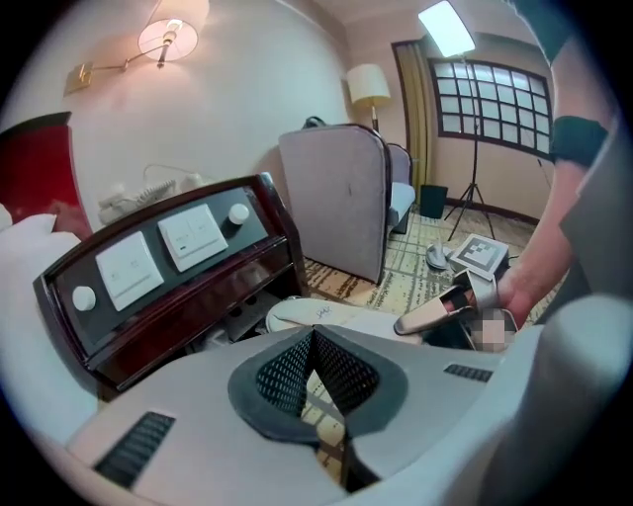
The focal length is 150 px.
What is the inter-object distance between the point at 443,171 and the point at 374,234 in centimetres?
201.3

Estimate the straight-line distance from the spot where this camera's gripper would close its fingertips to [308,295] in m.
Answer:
0.329

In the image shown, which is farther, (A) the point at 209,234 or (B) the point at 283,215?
(B) the point at 283,215

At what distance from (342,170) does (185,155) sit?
653mm

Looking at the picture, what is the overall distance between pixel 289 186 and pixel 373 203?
0.447 m

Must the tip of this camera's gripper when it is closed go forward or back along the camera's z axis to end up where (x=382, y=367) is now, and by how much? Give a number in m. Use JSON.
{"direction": "back", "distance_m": 0.059}

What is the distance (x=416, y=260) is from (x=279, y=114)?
120.9 centimetres

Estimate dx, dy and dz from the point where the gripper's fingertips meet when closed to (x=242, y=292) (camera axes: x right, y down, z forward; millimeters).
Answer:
(-142, 28, 154)

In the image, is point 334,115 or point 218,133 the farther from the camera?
point 334,115

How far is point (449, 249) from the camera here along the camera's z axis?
740 mm

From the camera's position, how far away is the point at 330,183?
568 mm

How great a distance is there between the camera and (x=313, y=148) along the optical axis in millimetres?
543

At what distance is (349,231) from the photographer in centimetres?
61.5

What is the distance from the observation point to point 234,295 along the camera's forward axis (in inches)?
9.92

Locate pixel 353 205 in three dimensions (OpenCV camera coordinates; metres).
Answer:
(0.152, -0.168, 0.546)

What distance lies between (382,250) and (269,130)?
89.0 cm

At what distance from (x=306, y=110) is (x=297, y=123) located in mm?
174

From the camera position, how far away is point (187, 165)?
47.2 cm

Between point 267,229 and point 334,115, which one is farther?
point 334,115

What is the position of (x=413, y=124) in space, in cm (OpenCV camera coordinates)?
(122.0, -152.5, 129.5)

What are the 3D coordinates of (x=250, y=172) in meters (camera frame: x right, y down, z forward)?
(-0.333, -0.410, 0.716)

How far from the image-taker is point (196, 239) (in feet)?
0.664

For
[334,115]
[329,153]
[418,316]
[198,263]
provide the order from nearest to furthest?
[418,316] < [198,263] < [329,153] < [334,115]

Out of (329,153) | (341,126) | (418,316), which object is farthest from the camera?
(329,153)

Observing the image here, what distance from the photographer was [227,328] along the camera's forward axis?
0.395 meters

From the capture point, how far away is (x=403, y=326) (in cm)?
17.1

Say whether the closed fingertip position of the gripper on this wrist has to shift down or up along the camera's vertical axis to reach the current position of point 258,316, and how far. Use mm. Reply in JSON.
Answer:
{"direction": "down", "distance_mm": 159}
